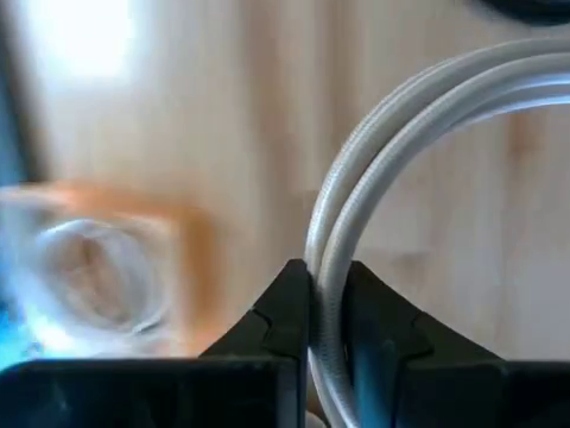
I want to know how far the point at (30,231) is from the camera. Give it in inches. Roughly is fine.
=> About 14 in.
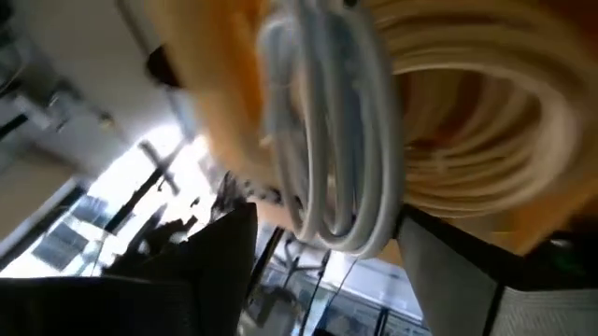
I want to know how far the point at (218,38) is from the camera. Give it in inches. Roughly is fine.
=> About 7 in.
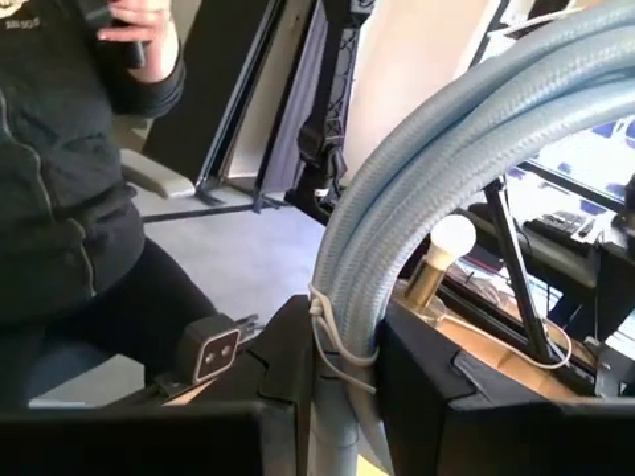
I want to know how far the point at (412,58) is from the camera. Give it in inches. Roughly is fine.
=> About 126 in.
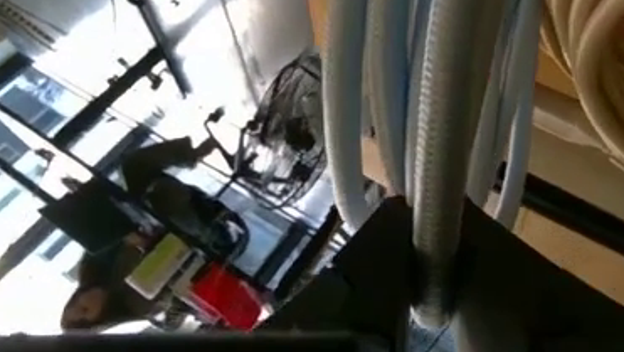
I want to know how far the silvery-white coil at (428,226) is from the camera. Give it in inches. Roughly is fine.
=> About 3 in.
